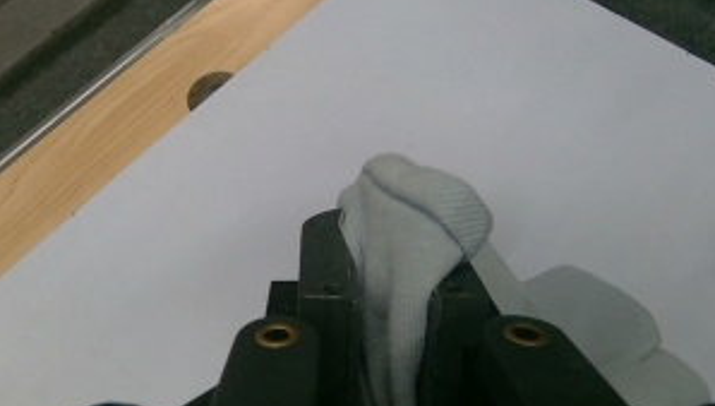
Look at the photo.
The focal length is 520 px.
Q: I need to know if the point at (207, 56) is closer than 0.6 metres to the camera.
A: yes
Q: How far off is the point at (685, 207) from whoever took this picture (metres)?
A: The depth is 0.350 metres.
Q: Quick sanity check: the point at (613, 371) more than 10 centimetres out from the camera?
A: yes
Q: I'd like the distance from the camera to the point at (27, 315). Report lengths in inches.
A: It's about 13.3 inches away.
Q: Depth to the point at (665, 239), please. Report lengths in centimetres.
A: It's about 34.1 centimetres away.
